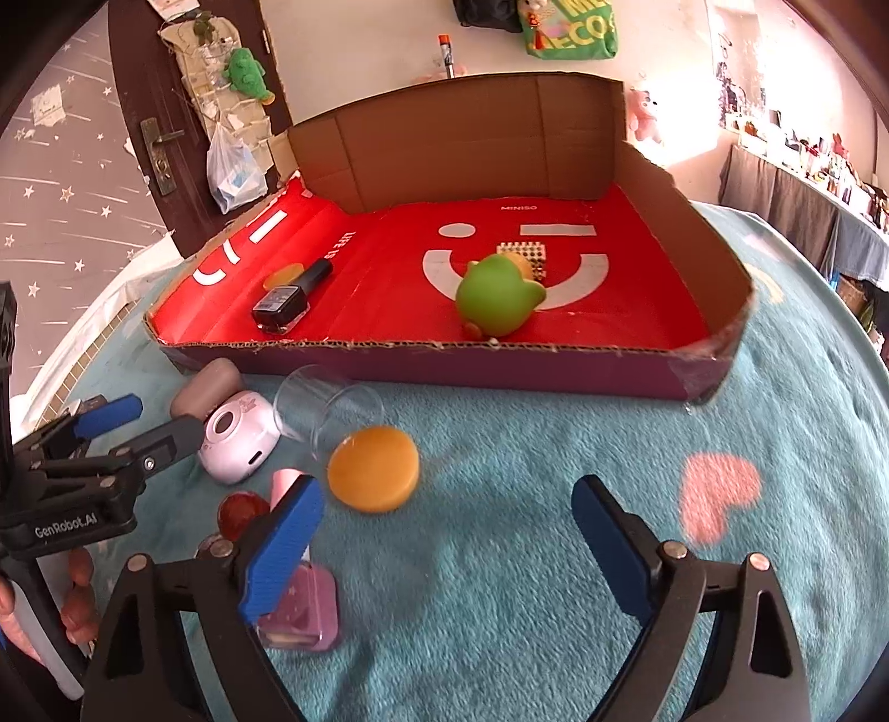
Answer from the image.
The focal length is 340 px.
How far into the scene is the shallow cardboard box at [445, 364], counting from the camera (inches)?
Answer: Around 5.6 in
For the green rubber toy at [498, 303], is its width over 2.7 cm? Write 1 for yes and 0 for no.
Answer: 1
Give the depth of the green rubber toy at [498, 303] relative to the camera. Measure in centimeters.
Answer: Around 16.3 cm
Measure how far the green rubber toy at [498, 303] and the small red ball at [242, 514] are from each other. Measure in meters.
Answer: Around 0.152 m
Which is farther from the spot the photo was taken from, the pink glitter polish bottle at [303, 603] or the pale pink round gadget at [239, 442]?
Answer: The pale pink round gadget
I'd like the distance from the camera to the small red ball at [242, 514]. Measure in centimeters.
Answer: Around 11.6 cm
